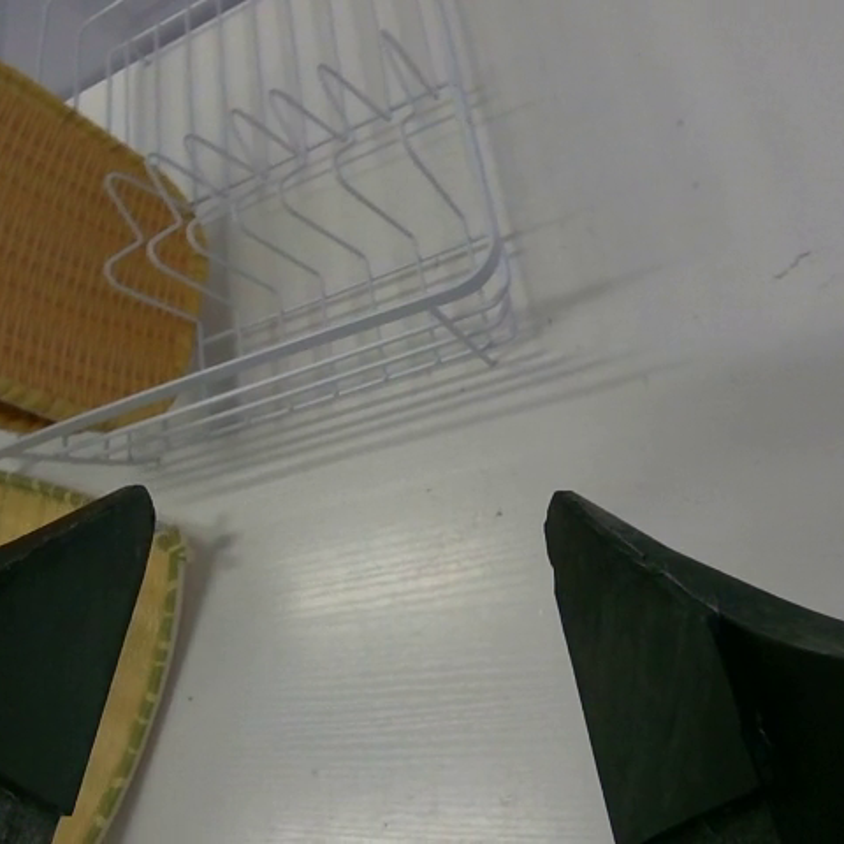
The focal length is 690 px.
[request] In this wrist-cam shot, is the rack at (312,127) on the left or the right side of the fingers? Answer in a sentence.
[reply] Relative to the gripper, the rack at (312,127) is on the left.
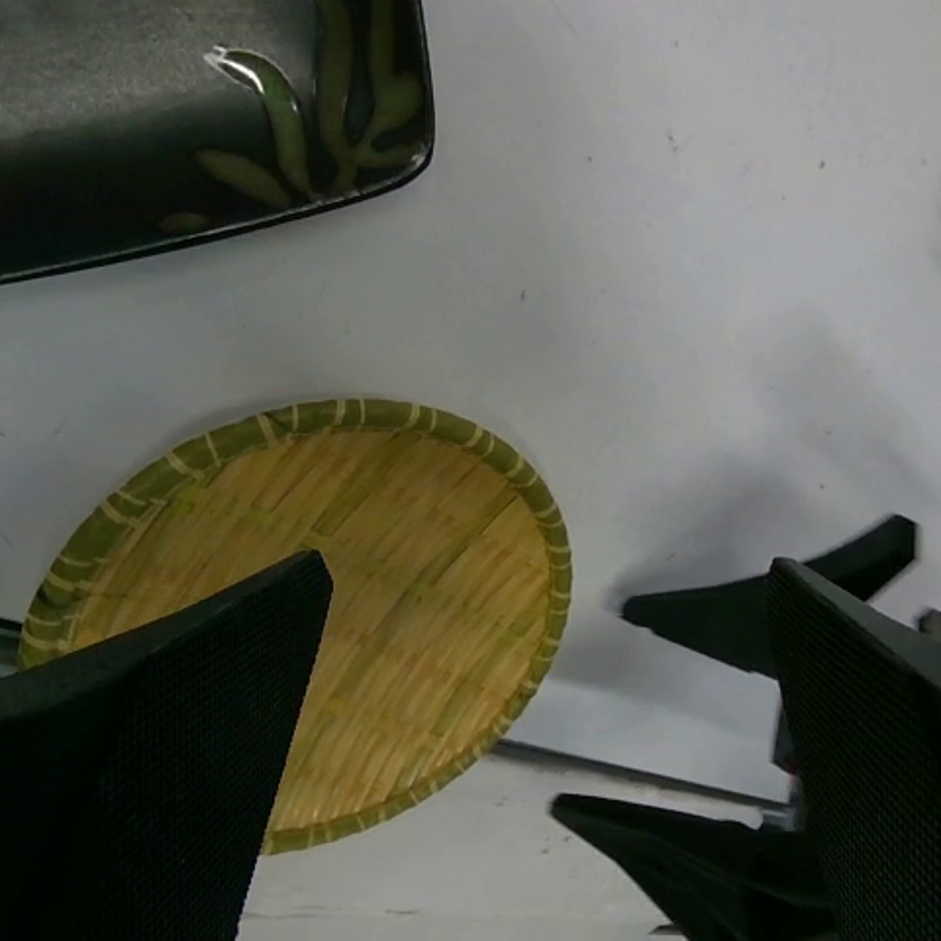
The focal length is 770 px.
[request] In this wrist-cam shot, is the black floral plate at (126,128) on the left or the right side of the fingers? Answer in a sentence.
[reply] Relative to the gripper, the black floral plate at (126,128) is on the left.
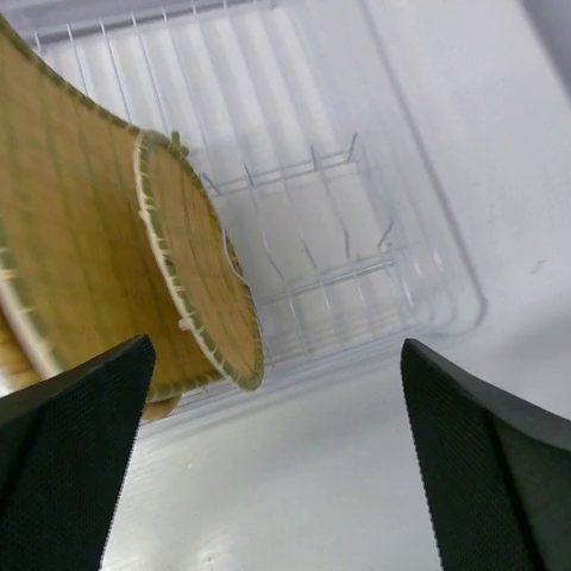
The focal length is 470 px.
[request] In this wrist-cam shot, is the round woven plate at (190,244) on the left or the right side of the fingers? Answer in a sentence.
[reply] Relative to the gripper, the round woven plate at (190,244) is on the left.
